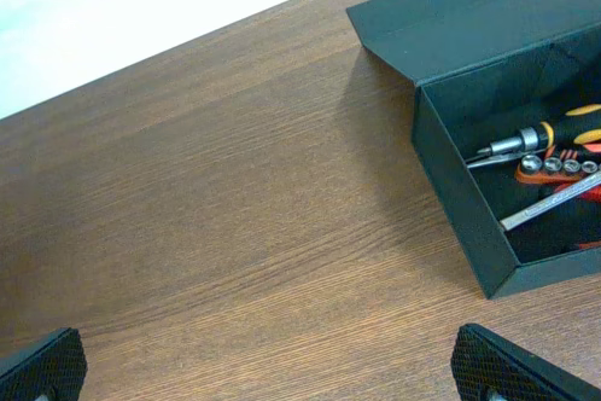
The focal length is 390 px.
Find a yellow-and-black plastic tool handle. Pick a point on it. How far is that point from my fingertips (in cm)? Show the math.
Where the fingertips would meet: at (266, 347), depth ≈ 9.5 cm
Yellow-and-black plastic tool handle: at (590, 123), depth ≈ 33.4 cm
Forward = object depth − fingertip depth = 33.4 − 9.5 = 23.9 cm
Right of the fingertips ≈ 27.7 cm
Down from the fingertips ≈ -10.7 cm
Total distance = √(forward² + right² + down²) = √(23.9² + 27.7² + (-10.7)²) = 38.1 cm
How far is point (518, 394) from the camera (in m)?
0.072
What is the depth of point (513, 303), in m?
0.322
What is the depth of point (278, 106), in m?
0.488
